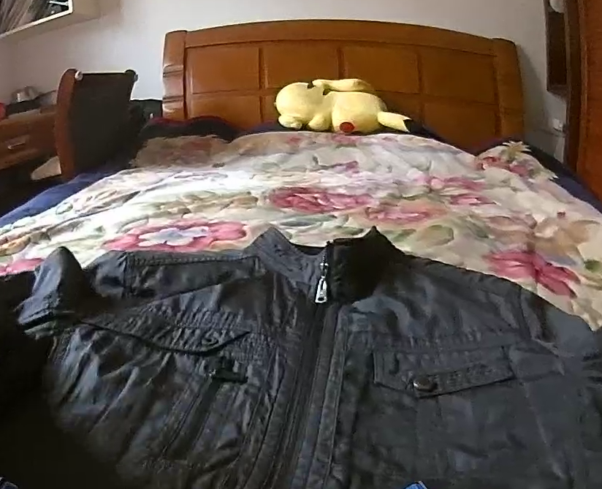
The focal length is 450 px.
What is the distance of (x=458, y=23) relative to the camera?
1.558 metres

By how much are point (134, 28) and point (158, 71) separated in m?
0.232

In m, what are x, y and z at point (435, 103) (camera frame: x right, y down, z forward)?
(0.511, -0.535, 1.569)

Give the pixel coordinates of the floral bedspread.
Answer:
(362, 185)

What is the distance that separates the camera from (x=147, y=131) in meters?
1.472

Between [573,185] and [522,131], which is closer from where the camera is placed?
[573,185]

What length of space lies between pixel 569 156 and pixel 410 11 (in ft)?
2.582

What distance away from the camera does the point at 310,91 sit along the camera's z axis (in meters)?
1.469

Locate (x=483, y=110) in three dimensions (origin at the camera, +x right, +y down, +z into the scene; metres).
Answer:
(0.700, -0.530, 1.559)

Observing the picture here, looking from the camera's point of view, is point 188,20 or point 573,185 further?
point 188,20

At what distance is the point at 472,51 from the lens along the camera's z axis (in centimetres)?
153.8

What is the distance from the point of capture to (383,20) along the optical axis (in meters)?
1.591

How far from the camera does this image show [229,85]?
1.626 metres

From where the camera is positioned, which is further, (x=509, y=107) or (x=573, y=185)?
(x=509, y=107)

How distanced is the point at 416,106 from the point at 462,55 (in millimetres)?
301

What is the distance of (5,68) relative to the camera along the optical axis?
5.463 feet

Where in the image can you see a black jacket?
(325, 426)

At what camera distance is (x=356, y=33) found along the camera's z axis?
5.139 feet

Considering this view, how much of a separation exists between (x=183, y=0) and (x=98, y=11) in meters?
0.384
